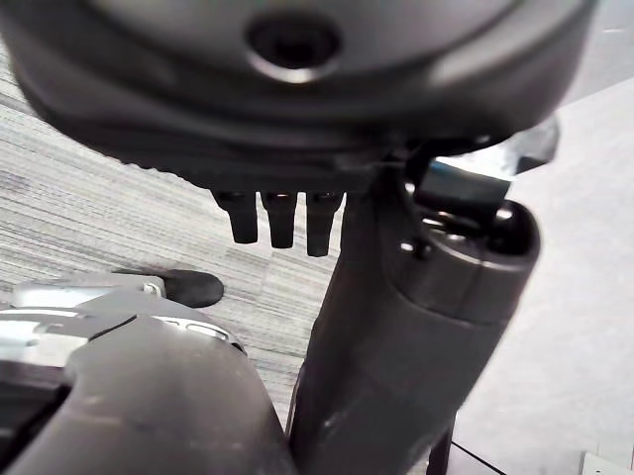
How far is the point at (x=281, y=432) from me, looking through this camera?
A) 0.094m B) 0.161m
A)
Along the viewing direction, how far away is the point at (x=583, y=227)?
A) 0.652m B) 0.348m C) 1.222m D) 2.291m
A)
What distance is the point at (x=30, y=427) from the camera at?
A) 0.052m B) 0.031m
A)
Please report the distance between the lens and the point at (x=24, y=201).
A) 0.467m B) 0.255m
A)
What distance separates the point at (x=349, y=230) from the camera?
A) 0.073m B) 0.121m
A)
Is the separation between the point at (x=266, y=19) and the camera under 0.03m?
A) Yes B) No
B)
From this vantage point, how far off is the point at (x=46, y=341)?
A) 0.008m B) 0.088m C) 0.018m D) 0.040m
B)
Can you measure the point at (x=583, y=227) to the point at (x=46, y=341)?
A) 0.475m B) 0.871m
B)
